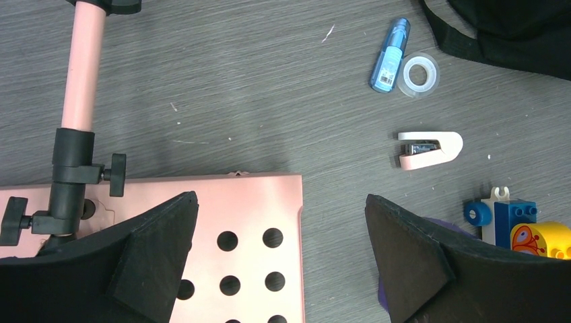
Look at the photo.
forward gap from the jaw tips along the tool axis to the pink perforated board located at column 256, row 208 - 62 millimeters.
the bag located at column 518, row 27 offset from gripper (L/R) - 239 millimeters right.
the bag located at column 518, row 27 approach-axis distance ahead of gripper - 208 millimeters.
